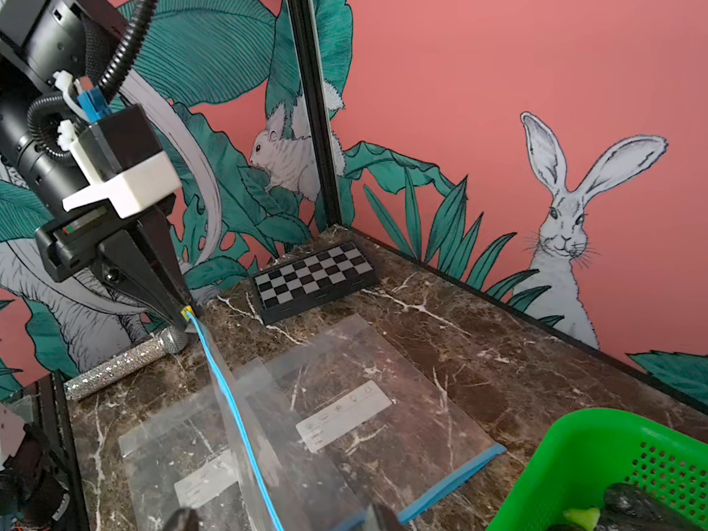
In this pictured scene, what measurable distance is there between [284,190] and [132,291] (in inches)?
28.46

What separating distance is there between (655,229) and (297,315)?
52.9 centimetres

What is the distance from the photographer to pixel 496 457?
0.54 metres

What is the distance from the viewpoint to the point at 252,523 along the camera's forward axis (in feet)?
1.58

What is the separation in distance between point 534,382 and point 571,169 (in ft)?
0.90

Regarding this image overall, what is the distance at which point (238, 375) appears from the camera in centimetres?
67.9

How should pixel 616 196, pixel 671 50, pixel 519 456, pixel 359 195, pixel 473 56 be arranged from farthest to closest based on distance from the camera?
pixel 359 195 > pixel 473 56 > pixel 616 196 > pixel 519 456 > pixel 671 50

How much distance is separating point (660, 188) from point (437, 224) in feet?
1.11

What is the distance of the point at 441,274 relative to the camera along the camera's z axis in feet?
2.76

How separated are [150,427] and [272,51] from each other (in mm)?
710

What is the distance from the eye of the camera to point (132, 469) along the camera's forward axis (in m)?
0.56

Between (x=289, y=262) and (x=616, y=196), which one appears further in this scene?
(x=289, y=262)

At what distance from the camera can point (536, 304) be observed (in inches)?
28.94

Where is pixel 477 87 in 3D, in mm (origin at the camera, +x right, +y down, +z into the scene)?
(170, -239, 654)

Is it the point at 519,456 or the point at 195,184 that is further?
the point at 195,184

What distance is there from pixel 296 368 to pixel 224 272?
1.160ft

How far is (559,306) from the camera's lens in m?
0.71

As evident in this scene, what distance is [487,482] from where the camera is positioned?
518mm

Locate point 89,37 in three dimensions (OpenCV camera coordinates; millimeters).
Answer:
(-162, -130, 231)

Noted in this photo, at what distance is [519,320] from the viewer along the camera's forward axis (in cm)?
71.7

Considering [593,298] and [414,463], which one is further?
[593,298]

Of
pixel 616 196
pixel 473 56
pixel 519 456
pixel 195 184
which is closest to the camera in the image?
pixel 519 456

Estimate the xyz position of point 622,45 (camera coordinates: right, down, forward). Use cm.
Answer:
(27.9, -21.9, 51.8)
